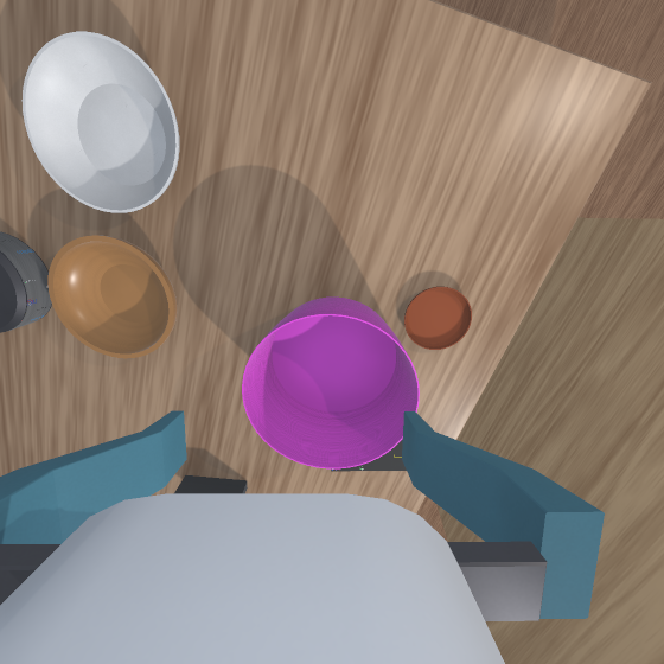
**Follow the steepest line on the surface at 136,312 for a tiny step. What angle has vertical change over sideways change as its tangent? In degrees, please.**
0

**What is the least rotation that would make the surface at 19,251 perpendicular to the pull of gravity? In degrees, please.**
90

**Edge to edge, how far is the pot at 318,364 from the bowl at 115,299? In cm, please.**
8.0

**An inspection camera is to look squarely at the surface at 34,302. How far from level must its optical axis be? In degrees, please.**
0

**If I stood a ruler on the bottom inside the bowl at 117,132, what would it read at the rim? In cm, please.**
2.2

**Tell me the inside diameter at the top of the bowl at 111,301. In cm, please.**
9.7

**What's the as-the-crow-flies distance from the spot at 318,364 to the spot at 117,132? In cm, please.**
24.5

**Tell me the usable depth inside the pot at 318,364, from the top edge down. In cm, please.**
7.0

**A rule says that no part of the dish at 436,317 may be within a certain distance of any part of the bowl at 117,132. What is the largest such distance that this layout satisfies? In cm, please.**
20.8

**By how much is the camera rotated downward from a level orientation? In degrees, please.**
70

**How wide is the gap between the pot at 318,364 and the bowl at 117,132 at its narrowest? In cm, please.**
12.7

